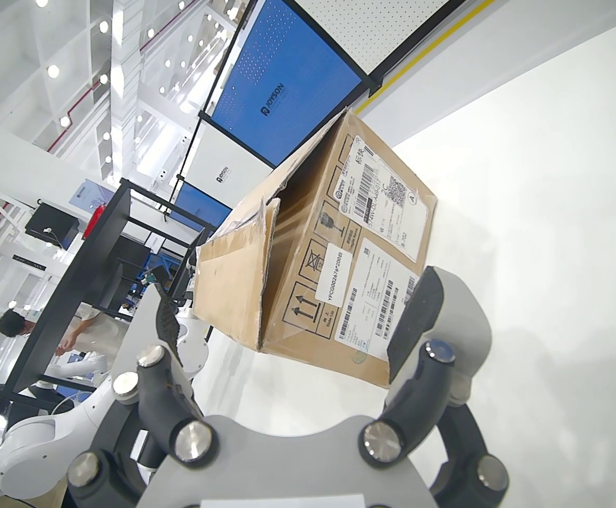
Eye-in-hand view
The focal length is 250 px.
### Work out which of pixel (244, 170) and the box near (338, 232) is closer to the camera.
The box near (338, 232)

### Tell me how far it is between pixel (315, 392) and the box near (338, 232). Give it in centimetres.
Approximately 24.0 centimetres

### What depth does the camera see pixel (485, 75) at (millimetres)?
Approximately 1201 millimetres

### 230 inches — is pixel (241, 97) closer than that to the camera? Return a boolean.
True

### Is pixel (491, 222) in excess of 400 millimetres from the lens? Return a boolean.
False

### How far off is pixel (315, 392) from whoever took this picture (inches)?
Approximately 13.6 inches

